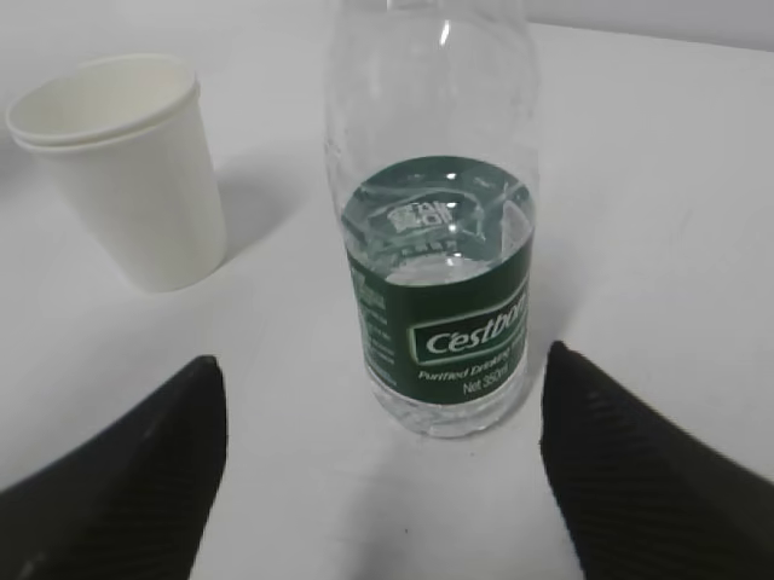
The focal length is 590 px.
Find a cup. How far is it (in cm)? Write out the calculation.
Location: (122, 168)
Edge pixels: (79, 215), (199, 116)
Apparent size = √((199 − 79)² + (215 − 116)²) = 156 px
True size ≈ 6.3 cm
Distance = focal length × true size / apparent size = 590 × 6.3 / 156 = 23.8 cm
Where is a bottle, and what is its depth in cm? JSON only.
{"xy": [437, 241], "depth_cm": 14.5}
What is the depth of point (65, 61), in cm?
50.8
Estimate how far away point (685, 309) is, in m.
0.23
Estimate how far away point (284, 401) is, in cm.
22.2
